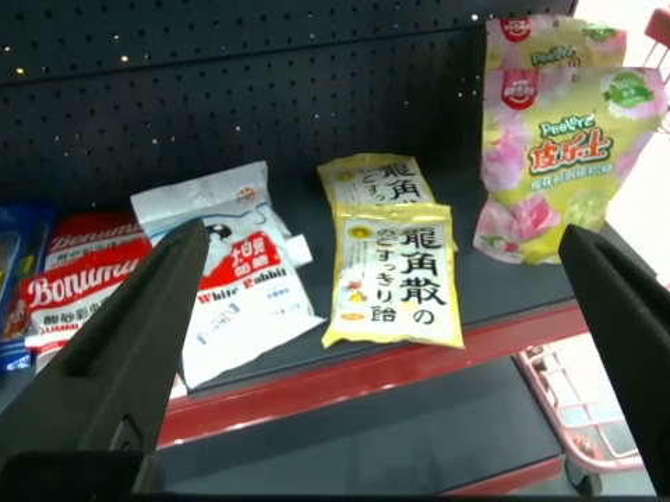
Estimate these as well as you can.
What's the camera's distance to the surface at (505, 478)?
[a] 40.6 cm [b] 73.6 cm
b

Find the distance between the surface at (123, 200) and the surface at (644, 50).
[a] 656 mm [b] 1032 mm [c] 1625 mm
a

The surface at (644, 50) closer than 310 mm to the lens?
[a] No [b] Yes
a

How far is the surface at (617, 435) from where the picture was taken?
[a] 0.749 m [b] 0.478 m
a

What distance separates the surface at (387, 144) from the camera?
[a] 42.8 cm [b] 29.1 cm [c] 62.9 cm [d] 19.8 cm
c

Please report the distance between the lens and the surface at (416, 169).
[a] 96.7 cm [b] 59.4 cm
b

